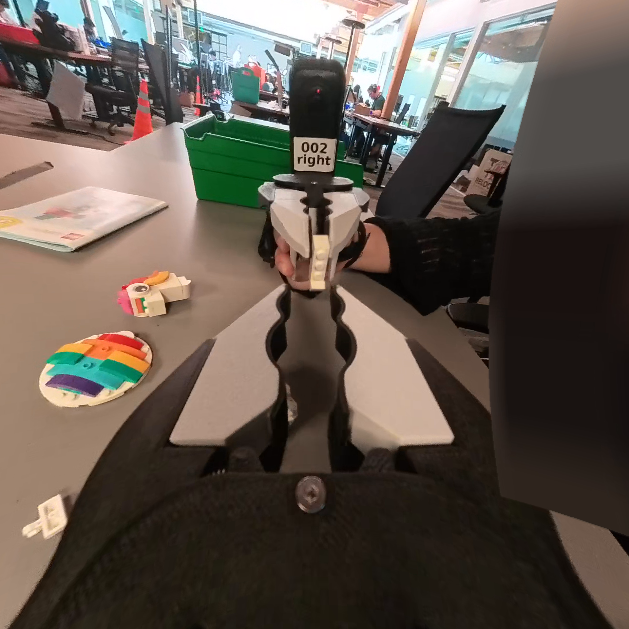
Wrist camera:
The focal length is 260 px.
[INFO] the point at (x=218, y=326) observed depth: 0.244 meters
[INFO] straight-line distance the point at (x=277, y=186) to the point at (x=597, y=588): 0.333 meters
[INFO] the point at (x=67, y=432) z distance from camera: 0.157 meters
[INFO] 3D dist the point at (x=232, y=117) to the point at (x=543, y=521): 0.681 meters
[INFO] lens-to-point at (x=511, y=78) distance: 4.143 meters
